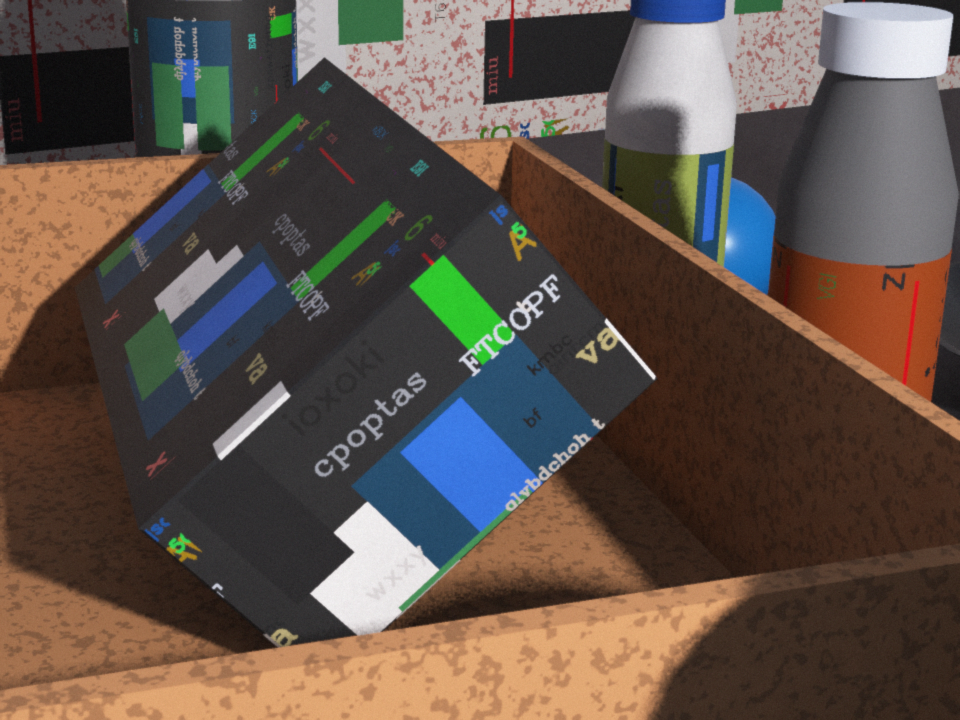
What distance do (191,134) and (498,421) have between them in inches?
10.02

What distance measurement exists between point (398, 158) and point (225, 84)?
0.195 meters

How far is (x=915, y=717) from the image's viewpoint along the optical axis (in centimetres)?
25.4

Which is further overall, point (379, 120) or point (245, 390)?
point (379, 120)

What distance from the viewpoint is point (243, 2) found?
1.729ft

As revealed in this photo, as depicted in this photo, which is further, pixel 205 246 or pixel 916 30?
pixel 205 246

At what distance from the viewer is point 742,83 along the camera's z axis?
947 millimetres

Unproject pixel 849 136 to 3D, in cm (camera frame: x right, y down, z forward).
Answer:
(8.7, -5.3, 36.2)

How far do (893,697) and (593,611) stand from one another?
0.058m

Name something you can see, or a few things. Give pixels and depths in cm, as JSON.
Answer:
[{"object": "box", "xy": [341, 365], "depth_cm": 31.1}]

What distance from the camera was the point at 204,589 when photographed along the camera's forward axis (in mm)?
376

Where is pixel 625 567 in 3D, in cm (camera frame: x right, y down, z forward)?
(3.7, 5.3, 39.0)

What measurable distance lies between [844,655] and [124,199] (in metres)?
0.305

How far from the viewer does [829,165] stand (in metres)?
0.365

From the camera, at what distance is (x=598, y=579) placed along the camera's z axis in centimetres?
38.4

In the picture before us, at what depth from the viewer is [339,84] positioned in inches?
16.67

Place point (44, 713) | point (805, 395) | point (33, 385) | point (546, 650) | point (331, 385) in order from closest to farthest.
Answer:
point (44, 713) → point (546, 650) → point (331, 385) → point (805, 395) → point (33, 385)

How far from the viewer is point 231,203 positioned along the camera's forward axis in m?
0.412
